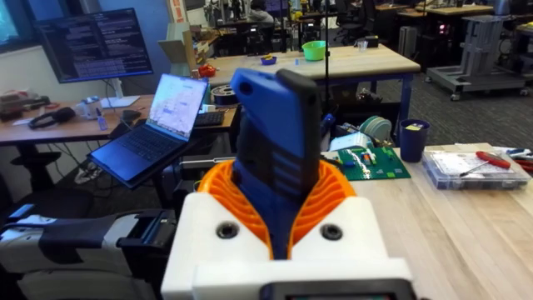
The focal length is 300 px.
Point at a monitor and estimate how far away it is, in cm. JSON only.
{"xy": [98, 43], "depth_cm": 172.1}
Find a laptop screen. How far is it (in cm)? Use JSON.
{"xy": [176, 103], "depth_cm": 112.0}
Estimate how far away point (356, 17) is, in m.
5.194
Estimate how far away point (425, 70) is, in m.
4.276
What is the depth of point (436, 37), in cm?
412.8
